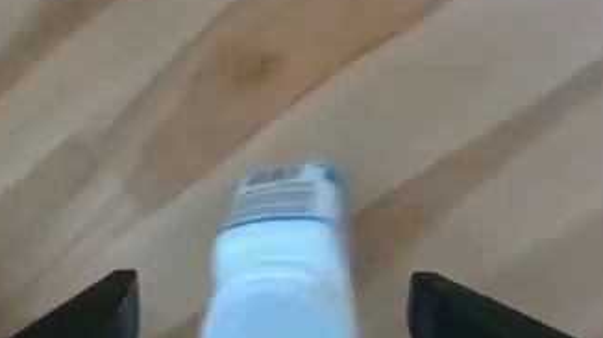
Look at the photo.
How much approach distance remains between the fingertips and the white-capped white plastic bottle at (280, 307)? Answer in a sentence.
Only counting the approach direction, the white-capped white plastic bottle at (280, 307) is forward of the fingertip plane by 38 millimeters.

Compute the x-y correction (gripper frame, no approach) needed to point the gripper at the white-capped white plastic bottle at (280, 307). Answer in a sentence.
The alignment correction needed for the white-capped white plastic bottle at (280, 307) in the tool frame is 5 millimeters right and 25 millimeters down.

